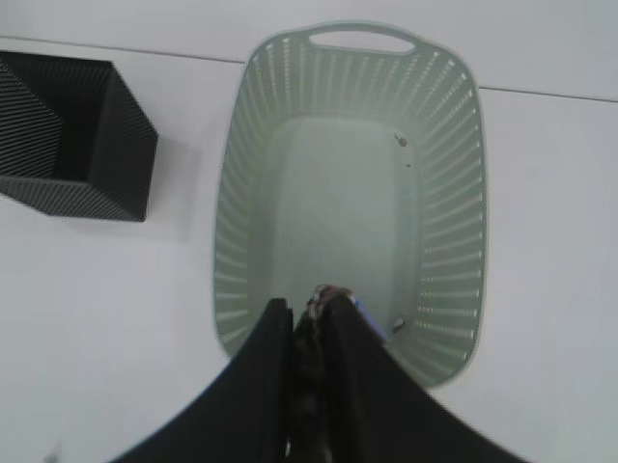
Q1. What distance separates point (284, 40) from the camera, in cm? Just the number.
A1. 30.1

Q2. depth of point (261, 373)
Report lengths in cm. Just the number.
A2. 8.3

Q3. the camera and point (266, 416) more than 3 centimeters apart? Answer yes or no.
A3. yes

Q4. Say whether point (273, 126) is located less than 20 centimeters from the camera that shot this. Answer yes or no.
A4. no

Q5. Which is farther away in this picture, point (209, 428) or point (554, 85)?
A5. point (554, 85)

